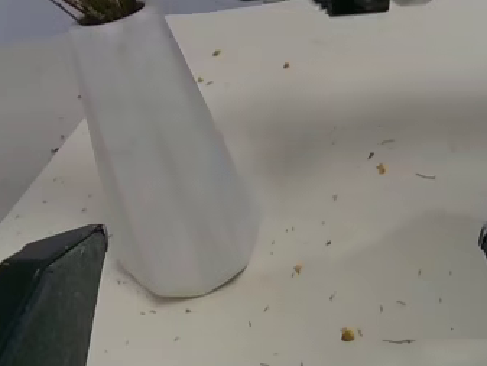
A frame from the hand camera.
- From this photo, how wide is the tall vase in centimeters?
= 6.0
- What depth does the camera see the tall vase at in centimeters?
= 27.1
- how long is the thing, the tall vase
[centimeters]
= 13.9
